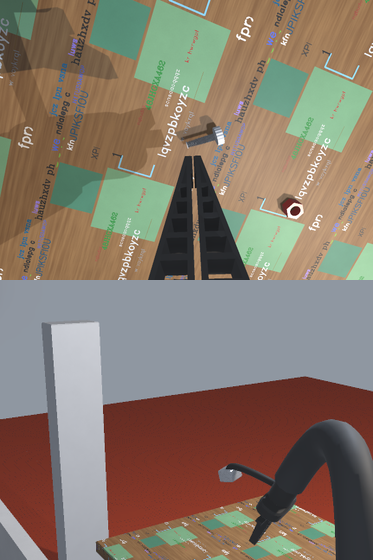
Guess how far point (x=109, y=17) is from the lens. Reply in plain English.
The scene depth at point (x=109, y=17) is 187 mm.
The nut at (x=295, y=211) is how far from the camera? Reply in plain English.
The camera sees the nut at (x=295, y=211) at a depth of 243 mm.
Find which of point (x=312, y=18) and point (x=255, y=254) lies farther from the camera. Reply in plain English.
Of point (x=312, y=18) and point (x=255, y=254), the more remote from the camera is point (x=255, y=254).
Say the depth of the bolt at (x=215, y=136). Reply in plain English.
The camera sees the bolt at (x=215, y=136) at a depth of 206 mm.
